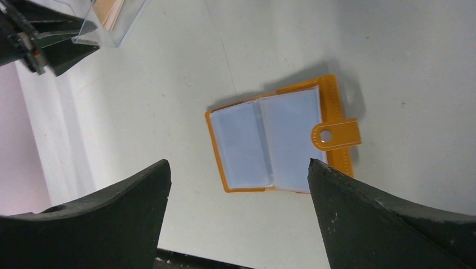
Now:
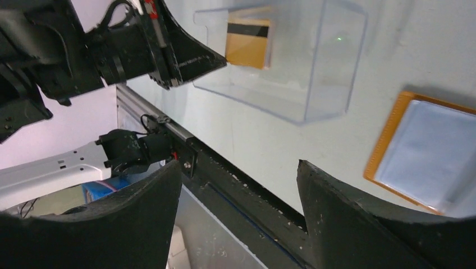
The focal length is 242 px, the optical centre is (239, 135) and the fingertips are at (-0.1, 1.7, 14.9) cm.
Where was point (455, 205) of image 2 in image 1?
[274, 174]
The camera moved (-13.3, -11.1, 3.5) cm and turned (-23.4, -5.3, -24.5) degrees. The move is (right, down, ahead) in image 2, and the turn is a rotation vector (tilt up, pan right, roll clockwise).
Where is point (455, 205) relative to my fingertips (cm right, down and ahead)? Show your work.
In image 1: (274, 174)
Lens distortion: small
With the camera's turn undone = (274, 174) rotated by (23.4, 5.3, 24.5) degrees = (299, 93)
Parallax in x = 299 - 455 = -156 px
Pixels from centre = 299 - 239 = 60 px
Depth = (focal length * move right - pixels from centre * move ahead) / parallax = (242 * (-13.3) - 60 * 3.5) / (-156) = (-3218.6 - 210) / (-156) = -3428.6 / (-156) = 22.0 cm
Right of the camera: about 19.8 cm
Down from the camera: about 6.5 cm
From the fingertips = (right, down, depth) - fingertips = (19.8, 6.5, 22.0) - (-0.1, 1.7, 14.9) = (19.9, 4.8, 7.1) cm
If I closed now, would that point be between the fingertips? no
